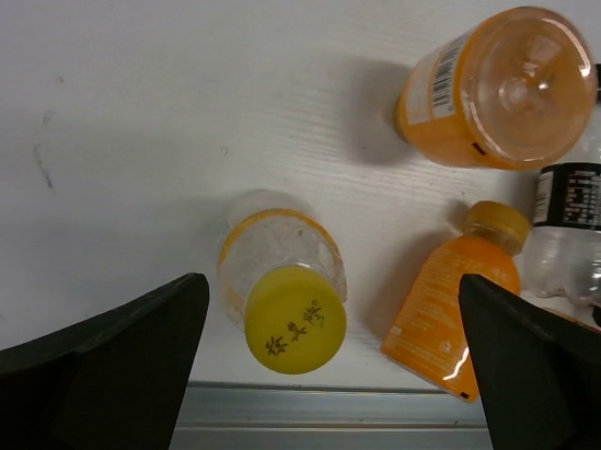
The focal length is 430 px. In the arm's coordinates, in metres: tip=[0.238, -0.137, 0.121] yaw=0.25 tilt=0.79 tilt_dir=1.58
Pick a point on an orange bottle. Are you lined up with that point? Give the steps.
Orange bottle: at (503, 97)
Spot straight below the gripper: (331, 282)
Offset right in the picture ≈ 0.068 m
Offset up in the picture ≈ 0.066 m
Picture right, in the arm's axes = (cos(yaw), sin(yaw)) = (cos(0.25), sin(0.25)) = (0.969, 0.247)
Picture up, in the arm's axes = (-sin(yaw), cos(yaw)) = (-0.247, 0.969)
Move = offset right × picture right + offset up × picture up = 0.068 × (0.969, 0.247) + 0.066 × (-0.247, 0.969) = (0.050, 0.081) m
Target = tip + move = (0.238, -0.137) + (0.050, 0.081) = (0.288, -0.056) m
Length of the move = √(0.050² + 0.081²) = 0.095 m
Lined up (within 0.02 m)? 0.095 ≥ 0.02, so no
